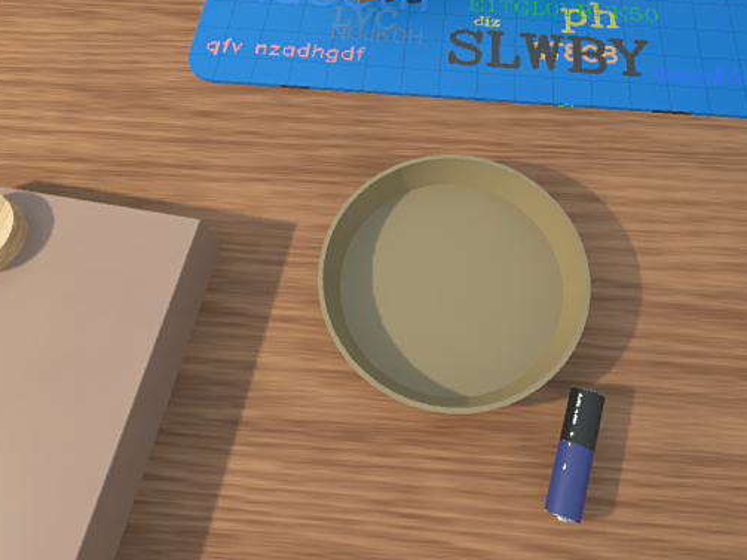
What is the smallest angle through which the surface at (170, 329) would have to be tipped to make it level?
~89 deg
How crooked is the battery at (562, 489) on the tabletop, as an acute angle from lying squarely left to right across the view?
~69 deg
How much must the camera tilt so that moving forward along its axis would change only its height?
~19 deg
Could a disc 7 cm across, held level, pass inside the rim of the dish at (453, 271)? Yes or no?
Yes
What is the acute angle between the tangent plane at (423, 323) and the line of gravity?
~90 deg
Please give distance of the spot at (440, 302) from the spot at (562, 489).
~9 cm
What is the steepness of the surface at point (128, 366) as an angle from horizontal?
~0 deg
